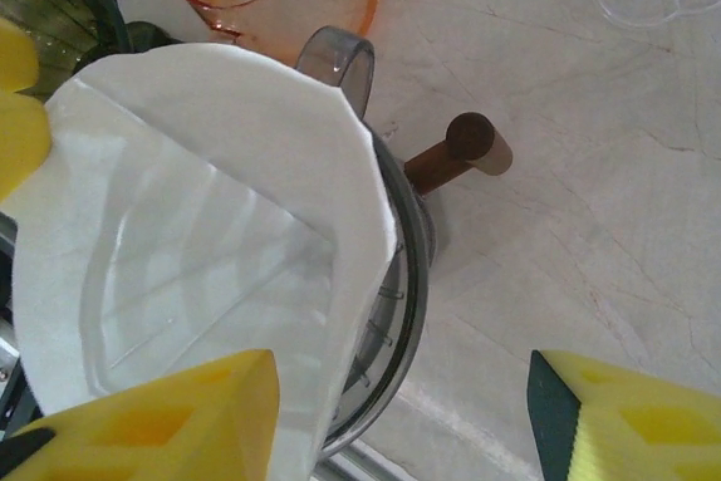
1. Turn this photo 90° to the right: does the thin white paper coffee filter located at [205, 217] end up above or below the wooden handle located at [472, 143]? Format: JSON
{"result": "above"}
2. When the thin white paper coffee filter located at [205, 217] and the wooden handle located at [472, 143] are slid together sideways, which edge of the wooden handle located at [472, 143] makes contact, right or left? Format: JSON
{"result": "left"}
